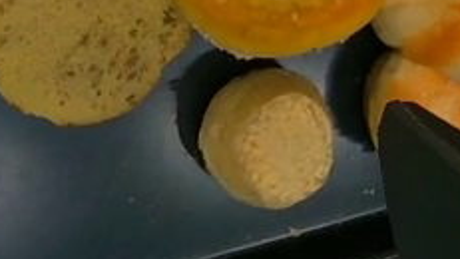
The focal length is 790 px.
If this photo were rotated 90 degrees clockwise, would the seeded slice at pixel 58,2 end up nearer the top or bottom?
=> top
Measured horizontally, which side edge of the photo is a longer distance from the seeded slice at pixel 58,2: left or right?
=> right
